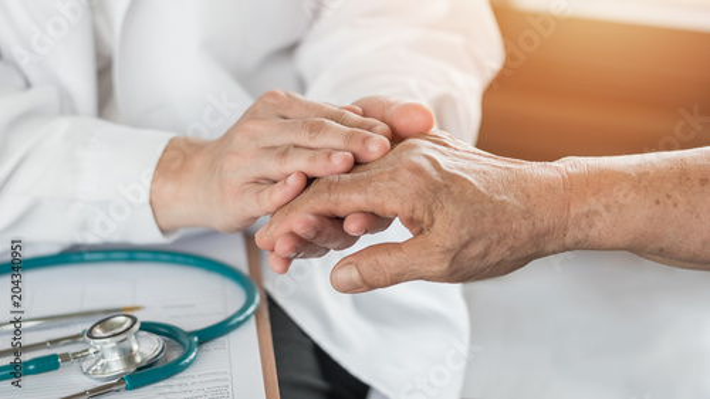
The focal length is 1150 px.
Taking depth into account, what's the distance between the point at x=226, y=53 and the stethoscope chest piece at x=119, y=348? 0.292 m
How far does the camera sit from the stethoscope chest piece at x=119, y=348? 0.606 m
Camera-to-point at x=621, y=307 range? 0.871 m
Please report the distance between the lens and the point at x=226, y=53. 0.831 m
